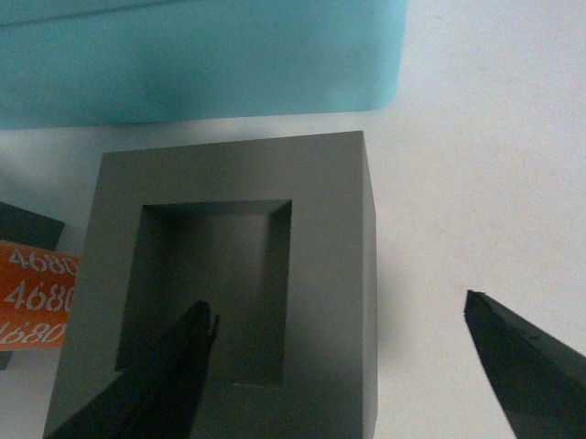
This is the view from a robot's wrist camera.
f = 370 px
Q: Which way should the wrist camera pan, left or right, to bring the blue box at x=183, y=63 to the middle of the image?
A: left
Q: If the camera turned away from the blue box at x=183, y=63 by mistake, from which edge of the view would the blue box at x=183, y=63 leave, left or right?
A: left
